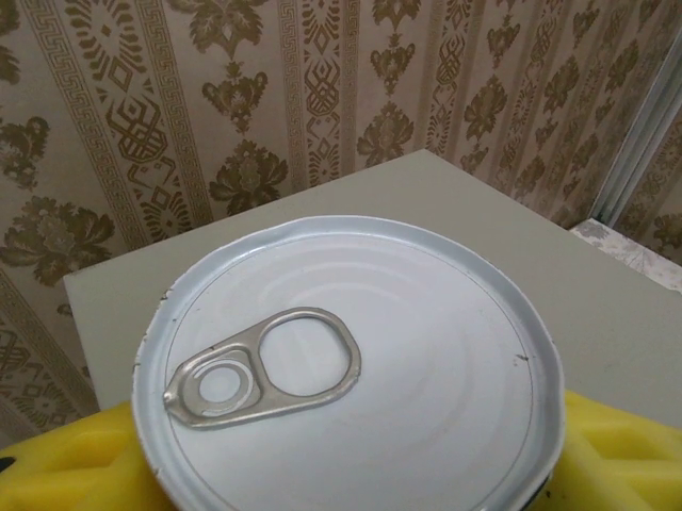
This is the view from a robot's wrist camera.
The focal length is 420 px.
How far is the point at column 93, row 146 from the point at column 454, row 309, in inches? 10.4 in
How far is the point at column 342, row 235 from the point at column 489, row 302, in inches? 1.5 in
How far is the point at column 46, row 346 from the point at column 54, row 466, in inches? 12.6 in
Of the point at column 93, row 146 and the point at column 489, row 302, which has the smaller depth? the point at column 489, row 302
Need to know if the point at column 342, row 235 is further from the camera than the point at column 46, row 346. nope
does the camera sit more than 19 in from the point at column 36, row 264 nope
